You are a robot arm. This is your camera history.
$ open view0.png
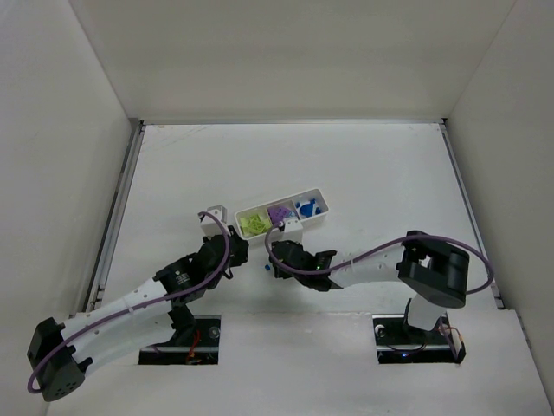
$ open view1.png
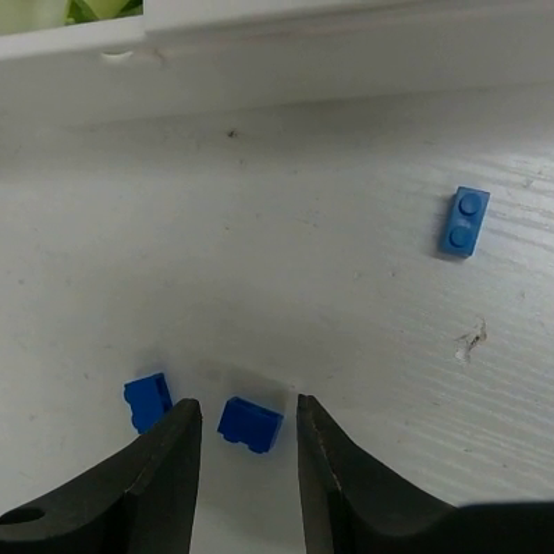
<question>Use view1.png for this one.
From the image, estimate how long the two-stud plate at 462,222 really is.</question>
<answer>0.7 in</answer>
